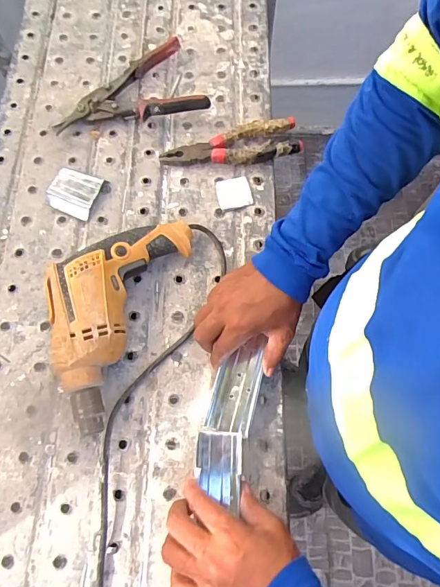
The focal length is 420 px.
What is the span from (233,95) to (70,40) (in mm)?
291

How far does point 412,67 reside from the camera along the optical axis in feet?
1.082

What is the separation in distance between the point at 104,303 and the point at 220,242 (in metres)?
0.172

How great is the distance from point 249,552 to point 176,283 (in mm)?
303

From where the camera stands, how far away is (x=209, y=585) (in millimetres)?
348

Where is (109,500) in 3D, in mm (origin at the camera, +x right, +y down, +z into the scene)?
(-116, 218, 440)

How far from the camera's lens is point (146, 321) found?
517mm

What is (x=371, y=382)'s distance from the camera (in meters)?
0.263

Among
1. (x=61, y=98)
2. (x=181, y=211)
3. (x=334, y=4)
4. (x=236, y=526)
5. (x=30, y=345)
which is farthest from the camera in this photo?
(x=334, y=4)

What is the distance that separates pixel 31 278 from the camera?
538mm

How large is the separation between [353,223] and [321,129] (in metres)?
0.836

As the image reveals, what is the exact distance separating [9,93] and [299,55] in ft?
3.300

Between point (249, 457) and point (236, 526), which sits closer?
point (236, 526)

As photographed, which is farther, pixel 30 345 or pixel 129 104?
pixel 129 104

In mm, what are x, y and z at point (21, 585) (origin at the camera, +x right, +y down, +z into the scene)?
(-199, 292, 418)

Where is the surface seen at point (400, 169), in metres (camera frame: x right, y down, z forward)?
(0.159, -0.109, 0.371)

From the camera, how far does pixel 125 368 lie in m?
0.491

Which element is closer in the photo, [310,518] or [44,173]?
[44,173]

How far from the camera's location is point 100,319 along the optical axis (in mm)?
456

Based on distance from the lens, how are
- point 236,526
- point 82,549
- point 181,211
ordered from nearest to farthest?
point 236,526
point 82,549
point 181,211

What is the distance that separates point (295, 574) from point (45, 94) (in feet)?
2.310

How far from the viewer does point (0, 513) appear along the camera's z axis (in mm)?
441

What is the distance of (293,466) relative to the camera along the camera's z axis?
4.181 feet
